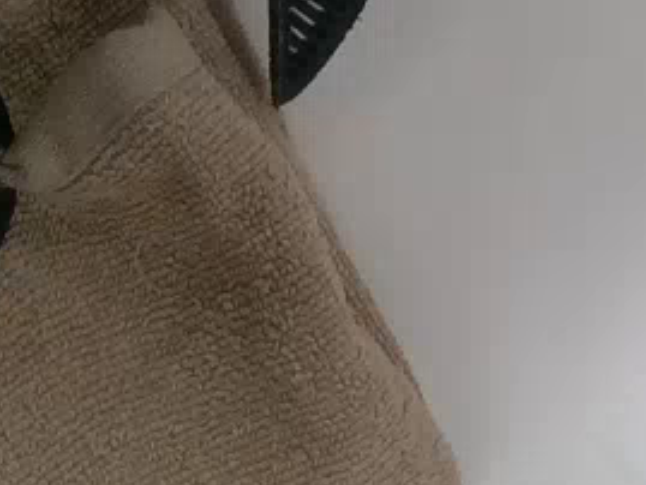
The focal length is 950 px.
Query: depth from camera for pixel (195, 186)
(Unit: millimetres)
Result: 222
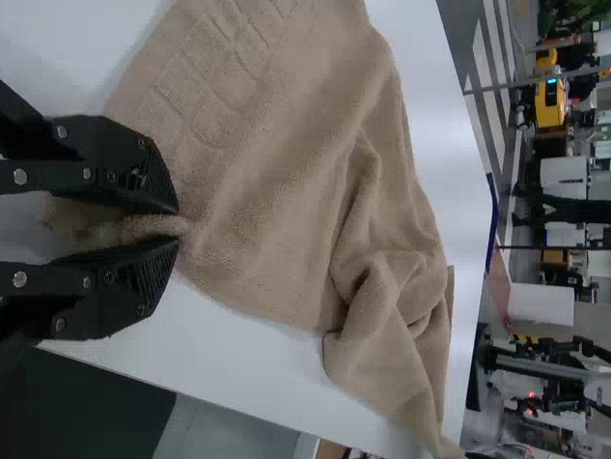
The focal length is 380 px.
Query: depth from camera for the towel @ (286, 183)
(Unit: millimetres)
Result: 272
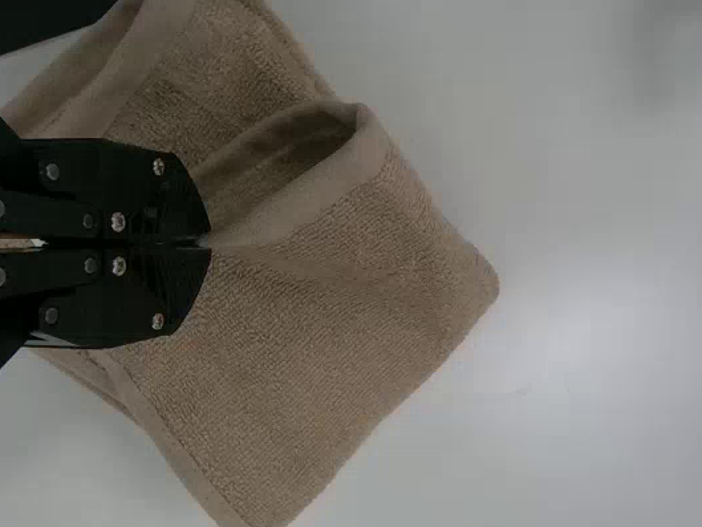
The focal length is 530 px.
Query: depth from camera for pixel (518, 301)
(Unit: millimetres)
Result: 337
